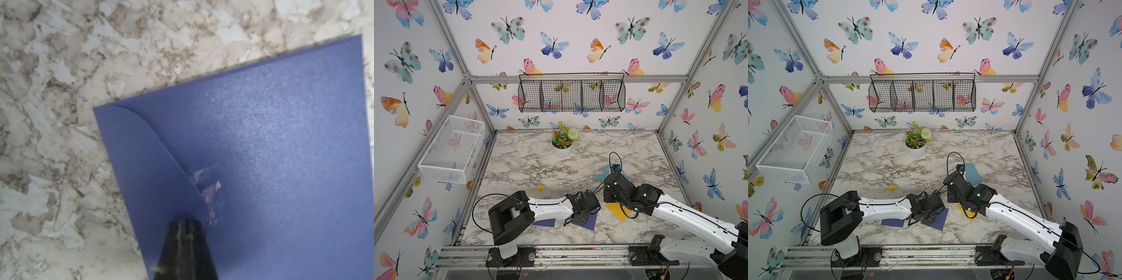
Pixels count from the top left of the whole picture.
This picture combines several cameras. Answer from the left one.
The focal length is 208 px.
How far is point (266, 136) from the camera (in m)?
0.082
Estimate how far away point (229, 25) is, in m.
0.077
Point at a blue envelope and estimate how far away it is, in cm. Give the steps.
Position in the image: (266, 163)
Endpoints: (132, 223), (370, 158)
Apparent size = √((370 - 132)² + (223 - 158)²) = 247 px
Real size ≈ 10.1 cm
Distance = focal length × real size / apparent size = 208 × 10.1 / 247 = 8.5 cm
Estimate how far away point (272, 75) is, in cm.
7.8
